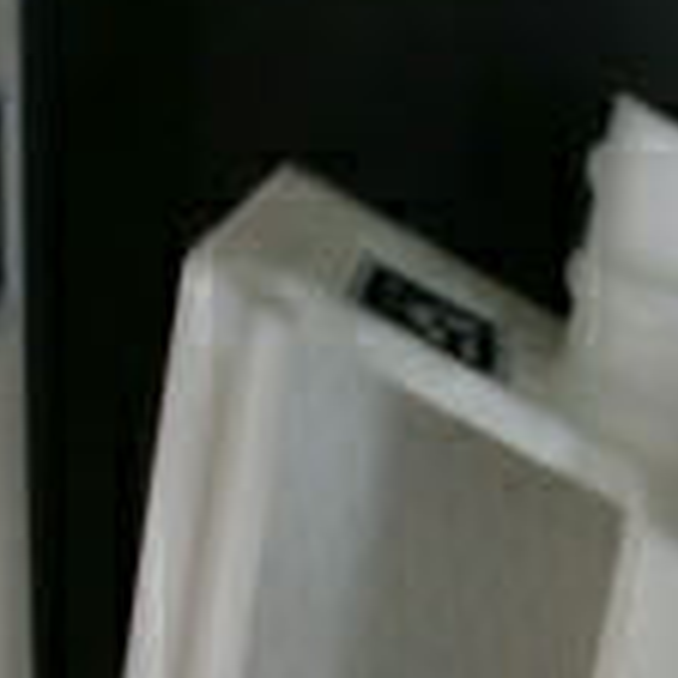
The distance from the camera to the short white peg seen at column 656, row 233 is 12.9 centimeters.
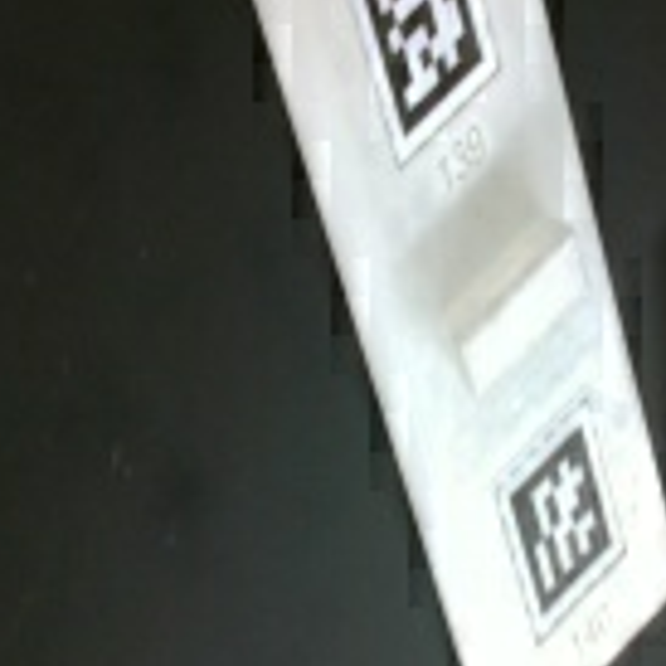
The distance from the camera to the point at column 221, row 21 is 16.9 centimeters.
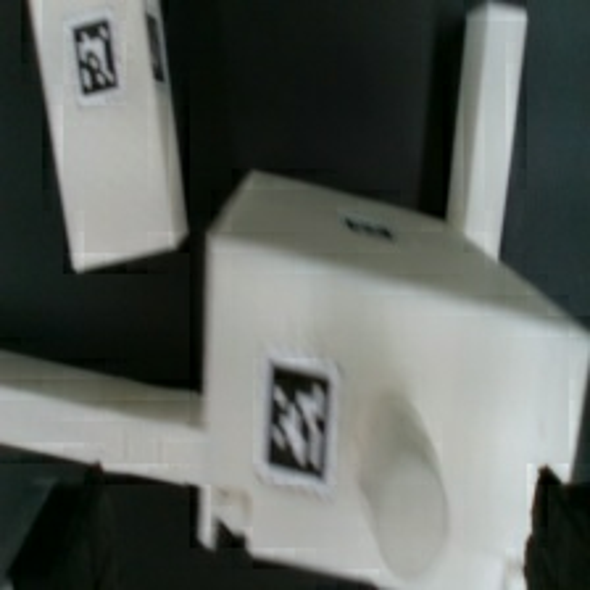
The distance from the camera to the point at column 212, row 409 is 13.6 centimeters.
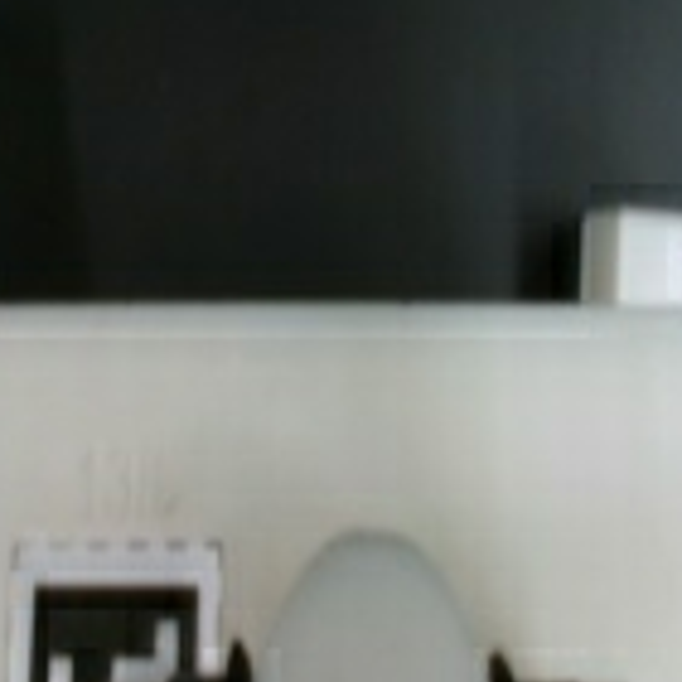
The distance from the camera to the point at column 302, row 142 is 22.2 centimeters.
